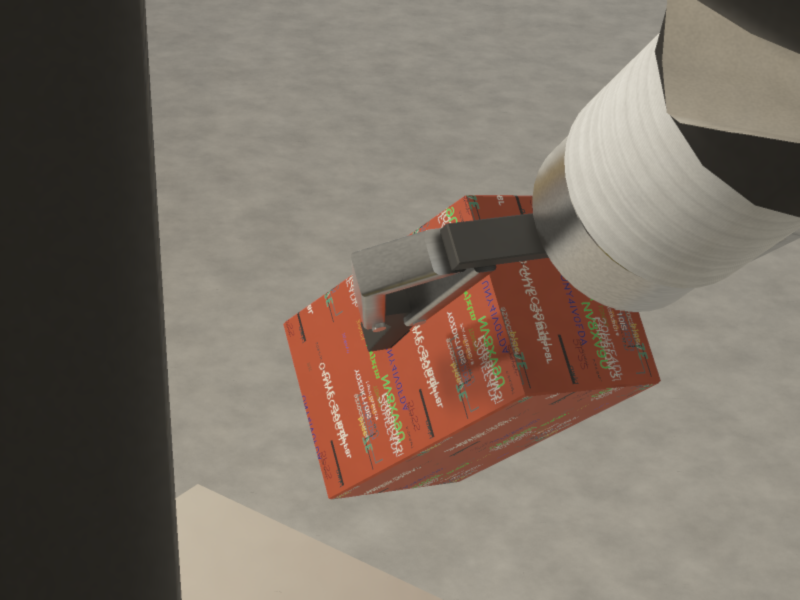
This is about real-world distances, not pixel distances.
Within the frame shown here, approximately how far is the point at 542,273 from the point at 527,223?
7.5 cm

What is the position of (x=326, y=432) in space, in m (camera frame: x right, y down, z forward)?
(-0.029, 0.053, 0.665)

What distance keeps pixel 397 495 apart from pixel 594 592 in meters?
0.262

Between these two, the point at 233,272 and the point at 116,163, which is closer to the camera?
the point at 116,163

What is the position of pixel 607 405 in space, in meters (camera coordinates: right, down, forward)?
(0.079, 0.040, 0.631)

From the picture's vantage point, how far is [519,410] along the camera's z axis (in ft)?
1.950

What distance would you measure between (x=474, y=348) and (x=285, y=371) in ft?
5.014

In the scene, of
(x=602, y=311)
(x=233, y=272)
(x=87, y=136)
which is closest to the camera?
(x=87, y=136)

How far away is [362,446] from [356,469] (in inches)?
0.40

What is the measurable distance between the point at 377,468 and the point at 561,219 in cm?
16.6

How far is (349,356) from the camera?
65.1 centimetres

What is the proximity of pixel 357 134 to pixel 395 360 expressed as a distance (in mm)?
2236

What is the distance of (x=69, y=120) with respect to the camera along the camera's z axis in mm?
217

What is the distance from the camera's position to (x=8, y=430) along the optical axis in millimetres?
231

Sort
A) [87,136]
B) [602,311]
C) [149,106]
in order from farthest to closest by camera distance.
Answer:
1. [602,311]
2. [149,106]
3. [87,136]

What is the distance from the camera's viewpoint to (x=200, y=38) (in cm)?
324.5

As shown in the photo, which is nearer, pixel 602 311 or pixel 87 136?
pixel 87 136

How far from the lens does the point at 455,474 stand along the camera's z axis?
0.687 metres

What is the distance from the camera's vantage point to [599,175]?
1.591 ft

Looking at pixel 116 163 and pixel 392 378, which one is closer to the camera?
pixel 116 163

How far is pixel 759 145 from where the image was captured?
0.424m

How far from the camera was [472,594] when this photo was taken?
1722 mm

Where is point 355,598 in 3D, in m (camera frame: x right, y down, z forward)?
(-0.018, 0.123, 0.688)
